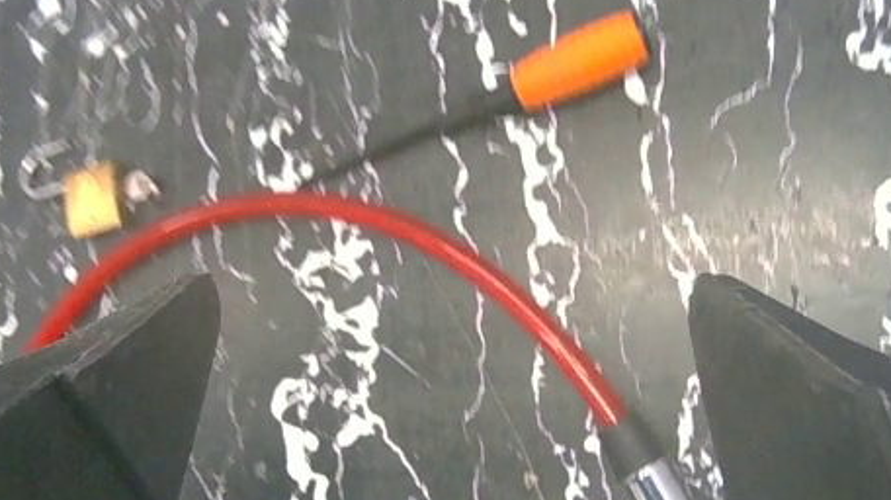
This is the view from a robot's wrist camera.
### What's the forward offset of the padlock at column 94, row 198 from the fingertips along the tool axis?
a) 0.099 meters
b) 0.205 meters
b

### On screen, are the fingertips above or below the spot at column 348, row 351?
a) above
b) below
a

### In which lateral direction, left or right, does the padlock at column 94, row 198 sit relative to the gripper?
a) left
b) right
a

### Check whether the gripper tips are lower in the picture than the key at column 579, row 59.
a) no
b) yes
b

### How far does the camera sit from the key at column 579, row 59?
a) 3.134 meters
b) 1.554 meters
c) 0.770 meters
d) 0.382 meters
d

